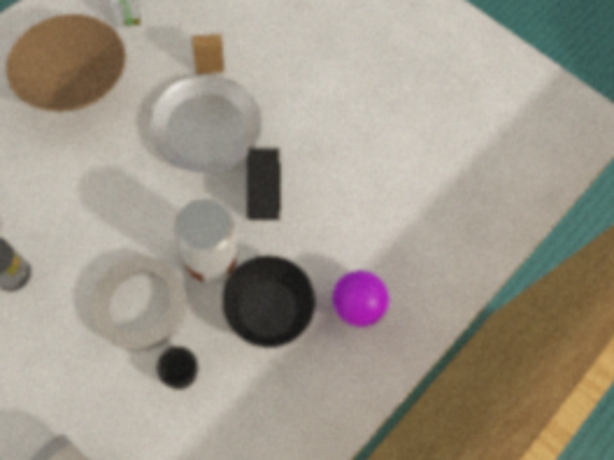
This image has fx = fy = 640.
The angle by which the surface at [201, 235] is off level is 1°.
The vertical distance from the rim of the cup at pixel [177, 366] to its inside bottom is 31 mm.
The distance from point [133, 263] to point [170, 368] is 131 mm.
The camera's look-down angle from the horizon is 69°.
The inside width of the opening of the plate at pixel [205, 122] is 153 mm.
